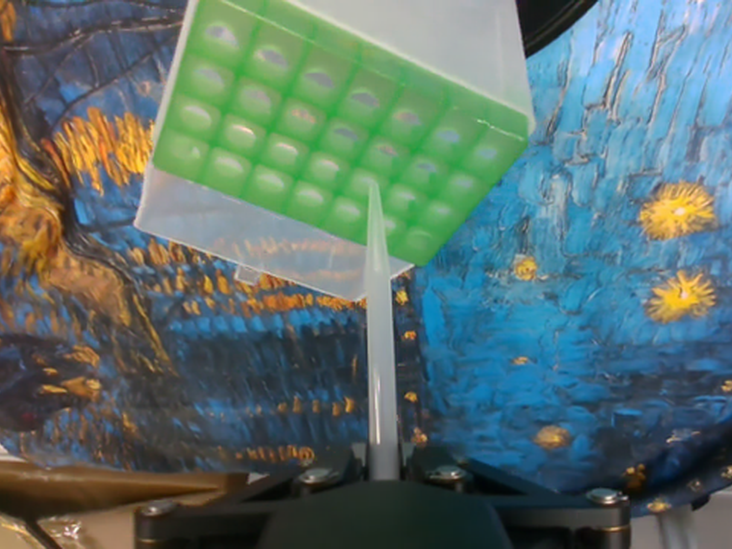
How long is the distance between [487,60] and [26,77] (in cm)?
28.5

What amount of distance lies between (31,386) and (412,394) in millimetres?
374

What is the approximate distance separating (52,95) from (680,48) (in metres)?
0.355

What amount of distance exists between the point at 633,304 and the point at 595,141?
0.169 meters

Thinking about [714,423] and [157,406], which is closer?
[714,423]

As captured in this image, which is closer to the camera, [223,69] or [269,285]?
[223,69]

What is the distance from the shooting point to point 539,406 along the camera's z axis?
656 mm

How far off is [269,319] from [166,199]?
0.810ft

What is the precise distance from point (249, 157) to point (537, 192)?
23.7 cm

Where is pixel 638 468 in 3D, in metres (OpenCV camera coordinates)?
(0.291, 0.208, 0.729)

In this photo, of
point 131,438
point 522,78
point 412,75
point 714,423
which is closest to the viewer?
point 412,75

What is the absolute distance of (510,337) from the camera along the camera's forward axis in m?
0.572

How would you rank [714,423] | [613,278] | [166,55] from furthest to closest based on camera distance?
[714,423] > [613,278] > [166,55]

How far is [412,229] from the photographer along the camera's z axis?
285 mm

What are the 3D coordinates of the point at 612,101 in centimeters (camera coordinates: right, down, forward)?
(13.9, -9.8, 38.4)

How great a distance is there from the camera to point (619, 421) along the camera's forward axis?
0.665 metres

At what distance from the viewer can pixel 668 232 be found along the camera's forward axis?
45.9cm

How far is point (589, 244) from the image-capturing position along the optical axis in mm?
476

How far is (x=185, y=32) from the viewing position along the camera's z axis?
22.8 centimetres

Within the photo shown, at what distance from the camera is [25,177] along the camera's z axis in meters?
0.464

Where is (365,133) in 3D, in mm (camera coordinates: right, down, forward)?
(0, -51, 249)

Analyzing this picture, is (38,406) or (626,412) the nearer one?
(626,412)

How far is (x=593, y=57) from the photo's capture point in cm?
36.3
